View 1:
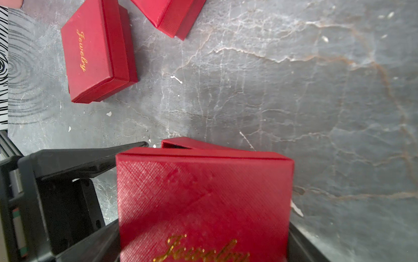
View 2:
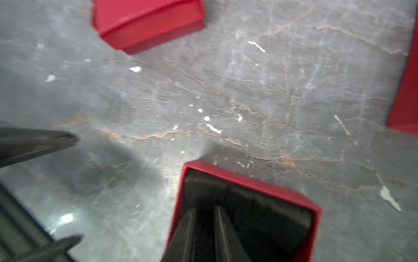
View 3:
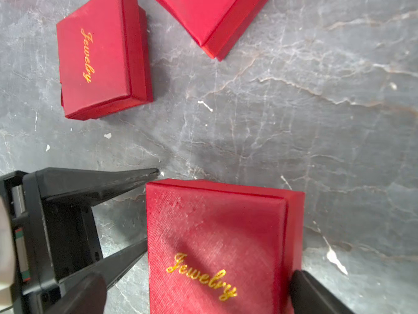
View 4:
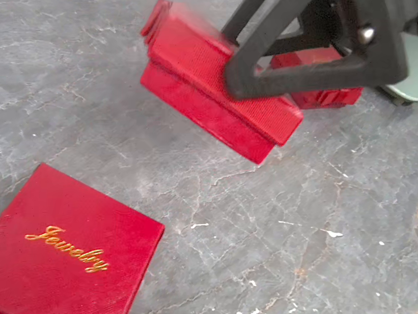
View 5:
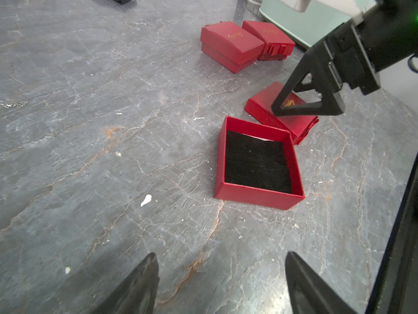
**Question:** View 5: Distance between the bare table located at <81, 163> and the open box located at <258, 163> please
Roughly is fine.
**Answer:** 18 centimeters

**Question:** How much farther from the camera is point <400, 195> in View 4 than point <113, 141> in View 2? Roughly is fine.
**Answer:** 25 centimeters

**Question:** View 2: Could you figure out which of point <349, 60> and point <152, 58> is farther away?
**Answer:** point <152, 58>

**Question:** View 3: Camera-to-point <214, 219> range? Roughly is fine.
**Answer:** 10 centimeters

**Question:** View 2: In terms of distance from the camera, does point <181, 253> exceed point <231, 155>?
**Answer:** no

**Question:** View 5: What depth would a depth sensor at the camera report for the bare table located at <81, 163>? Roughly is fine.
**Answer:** 17 centimeters

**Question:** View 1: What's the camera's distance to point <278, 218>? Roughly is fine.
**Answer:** 8 centimeters

